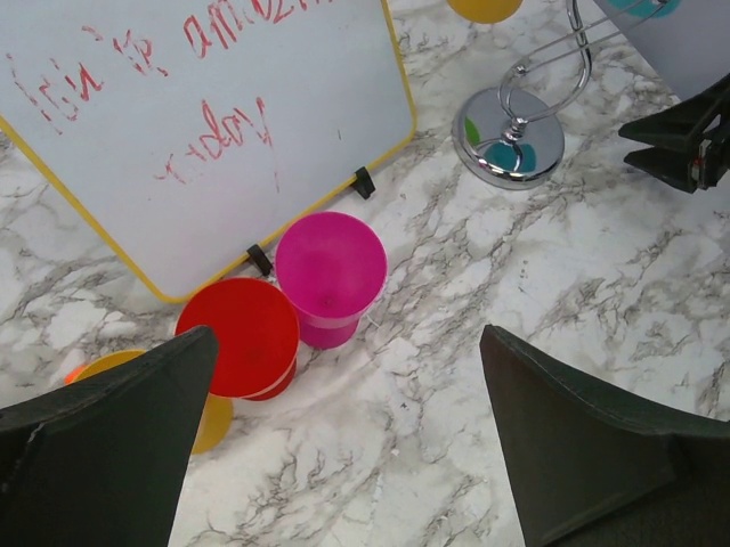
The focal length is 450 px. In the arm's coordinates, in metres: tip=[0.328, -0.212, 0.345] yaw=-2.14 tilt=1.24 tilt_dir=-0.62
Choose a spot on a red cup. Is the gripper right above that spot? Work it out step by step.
Red cup: pixel (249, 313)
Spot straight below the gripper: (318, 410)
Offset right in the picture ≈ -0.060 m
Offset up in the picture ≈ 0.062 m
Picture right, in the arm's axes = (cos(yaw), sin(yaw)) = (cos(-2.14), sin(-2.14)) = (-0.539, -0.842)
Picture up, in the arm's axes = (-sin(yaw), cos(yaw)) = (0.842, -0.539)
Move = offset right × picture right + offset up × picture up = -0.060 × (-0.539, -0.842) + 0.062 × (0.842, -0.539) = (0.085, 0.017) m
New position = tip + move = (0.328, -0.212) + (0.085, 0.017) = (0.413, -0.195) m
Distance to move = √(0.085² + 0.017²) = 0.087 m
Lined up (within 0.02 m)? 0.087 ≥ 0.02, so no
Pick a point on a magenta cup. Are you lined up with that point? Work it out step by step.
Magenta cup: pixel (331, 255)
Spot straight below the gripper: (318, 410)
Offset right in the picture ≈ 0.003 m
Offset up in the picture ≈ 0.124 m
Picture right, in the arm's axes = (cos(yaw), sin(yaw)) = (cos(-2.14), sin(-2.14)) = (-0.539, -0.842)
Picture up, in the arm's axes = (-sin(yaw), cos(yaw)) = (0.842, -0.539)
Move = offset right × picture right + offset up × picture up = 0.003 × (-0.539, -0.842) + 0.124 × (0.842, -0.539) = (0.103, -0.069) m
New position = tip + move = (0.328, -0.212) + (0.103, -0.069) = (0.431, -0.281) m
Distance to move = √(0.103² + (-0.069)²) = 0.124 m
Lined up (within 0.02 m)? 0.124 ≥ 0.02, so no
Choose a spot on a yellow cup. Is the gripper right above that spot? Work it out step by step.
Yellow cup: pixel (217, 418)
Spot straight below the gripper: (318, 410)
Offset right in the picture ≈ -0.096 m
Offset up in the picture ≈ -0.009 m
Picture right, in the arm's axes = (cos(yaw), sin(yaw)) = (cos(-2.14), sin(-2.14)) = (-0.539, -0.842)
Picture up, in the arm's axes = (-sin(yaw), cos(yaw)) = (0.842, -0.539)
Move = offset right × picture right + offset up × picture up = -0.096 × (-0.539, -0.842) + (-0.009) × (0.842, -0.539) = (0.044, 0.086) m
New position = tip + move = (0.328, -0.212) + (0.044, 0.086) = (0.372, -0.126) m
Distance to move = √(0.044² + 0.086²) = 0.097 m
Lined up (within 0.02 m)? 0.097 ≥ 0.02, so no
